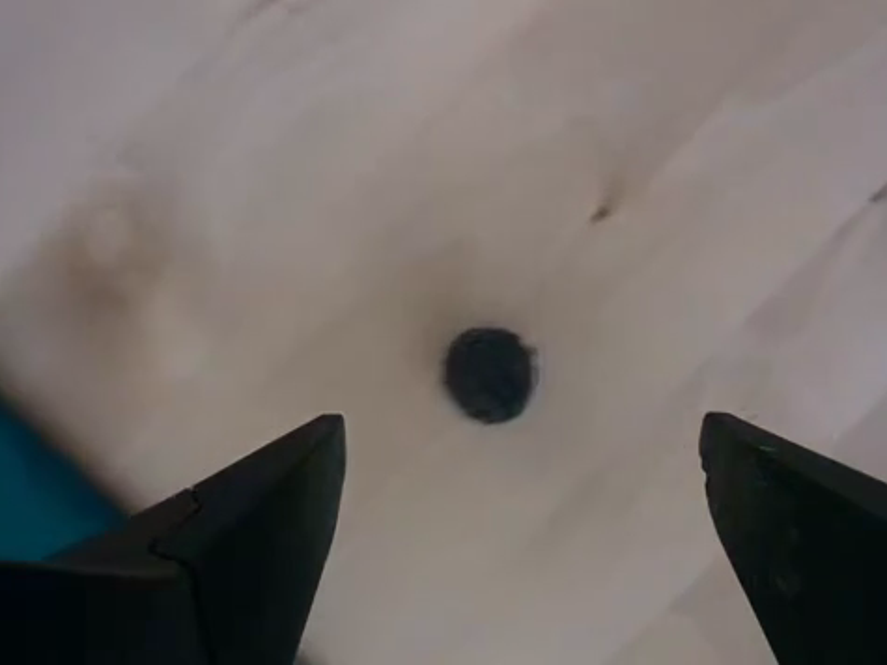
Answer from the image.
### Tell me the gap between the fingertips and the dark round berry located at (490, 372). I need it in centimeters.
3.6 cm

